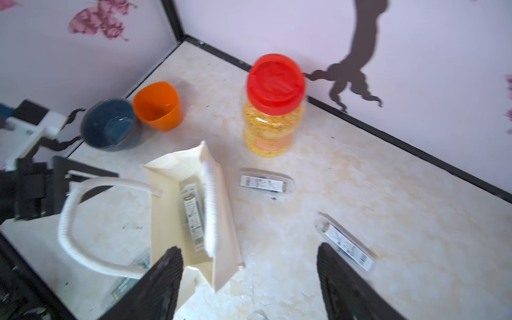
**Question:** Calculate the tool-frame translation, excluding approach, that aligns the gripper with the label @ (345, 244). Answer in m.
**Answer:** right by 0.208, down by 0.252

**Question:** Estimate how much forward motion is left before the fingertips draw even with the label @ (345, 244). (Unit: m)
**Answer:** 0.210

